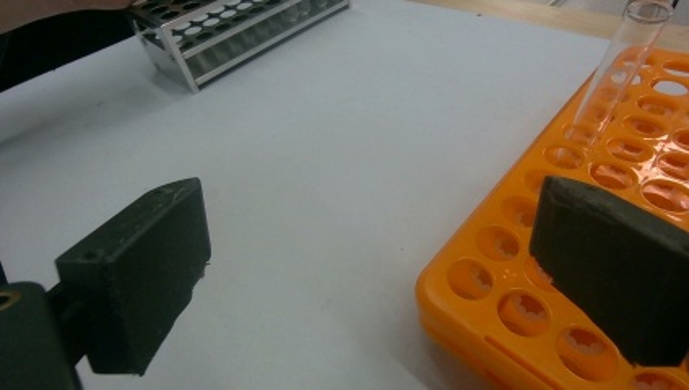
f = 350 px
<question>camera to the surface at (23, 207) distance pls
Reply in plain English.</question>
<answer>Roughly 29.1 cm from the viewpoint.</answer>
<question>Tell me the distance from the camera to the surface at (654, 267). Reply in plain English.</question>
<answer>Close to 6.2 cm.</answer>
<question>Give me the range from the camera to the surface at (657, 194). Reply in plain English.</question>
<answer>The surface at (657, 194) sits about 16.2 cm away.</answer>
